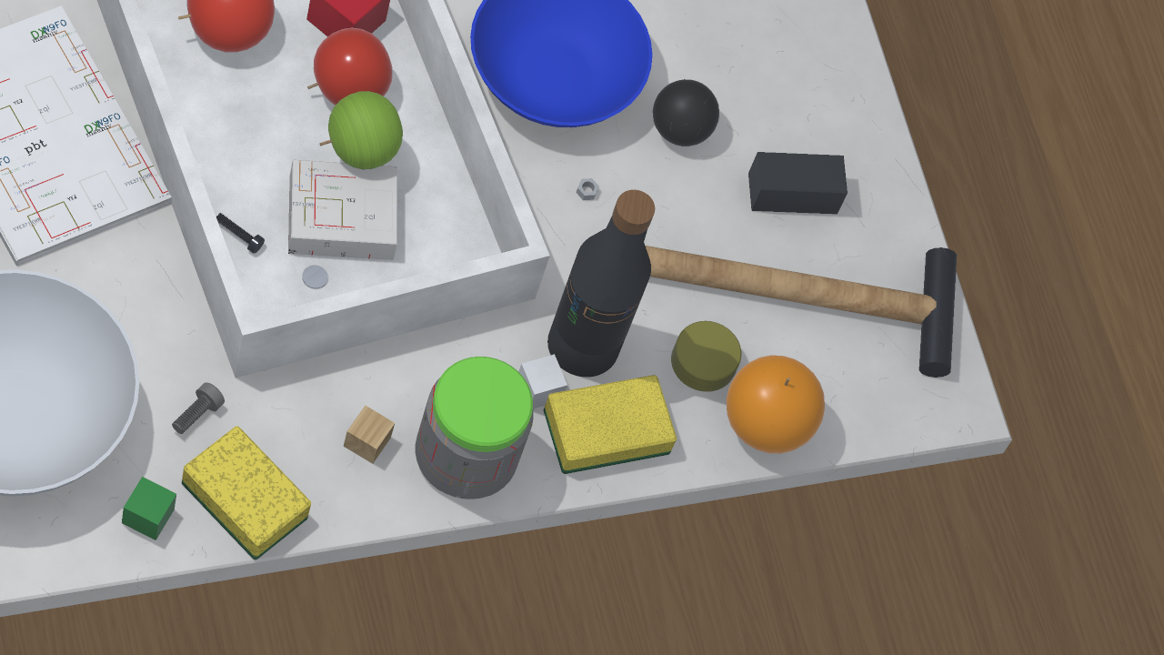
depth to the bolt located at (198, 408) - 2.5 meters
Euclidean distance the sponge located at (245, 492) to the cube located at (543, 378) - 0.3 meters
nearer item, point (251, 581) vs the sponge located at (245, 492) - the sponge located at (245, 492)
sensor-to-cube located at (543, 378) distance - 2.6 meters
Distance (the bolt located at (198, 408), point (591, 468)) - 0.3 meters
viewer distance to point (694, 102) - 2.7 meters
